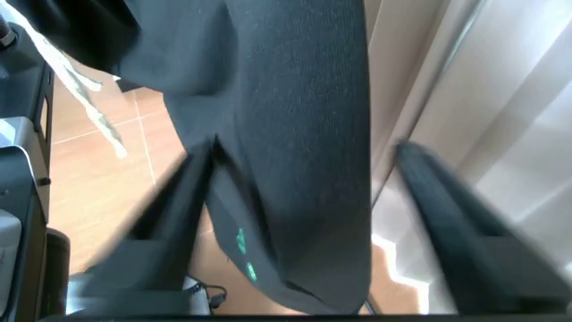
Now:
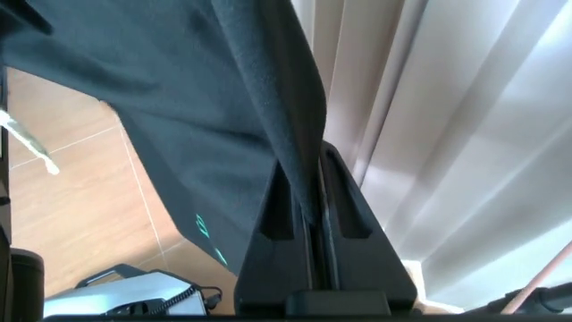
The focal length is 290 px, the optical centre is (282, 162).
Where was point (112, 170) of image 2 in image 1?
[129, 160]
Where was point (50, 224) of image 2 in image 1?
[66, 207]
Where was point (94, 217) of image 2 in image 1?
[108, 205]
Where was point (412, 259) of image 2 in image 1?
[420, 280]
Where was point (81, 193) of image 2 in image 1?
[98, 180]
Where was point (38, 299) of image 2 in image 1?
[63, 278]
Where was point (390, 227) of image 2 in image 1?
[400, 245]
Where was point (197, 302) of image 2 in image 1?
[202, 300]
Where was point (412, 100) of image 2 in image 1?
[438, 120]
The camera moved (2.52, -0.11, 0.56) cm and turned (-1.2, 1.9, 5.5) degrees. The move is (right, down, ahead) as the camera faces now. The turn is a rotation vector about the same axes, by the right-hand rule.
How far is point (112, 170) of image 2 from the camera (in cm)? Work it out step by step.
In image 1: (129, 160)
Lens distortion: small
Without the rotation = (129, 160) rotated by (1.2, -1.9, -5.5) degrees = (117, 169)
Shift in x = 117 - 112 = 5 px, too small to triangulate
Depth ≈ 138.3 cm
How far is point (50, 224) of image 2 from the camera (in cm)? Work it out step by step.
In image 1: (66, 207)
Lens distortion: small
Without the rotation = (66, 207) rotated by (1.2, -1.9, -5.5) degrees = (57, 223)
Shift in x = 57 - 50 = 7 px, too small to triangulate
Depth ≈ 120.6 cm
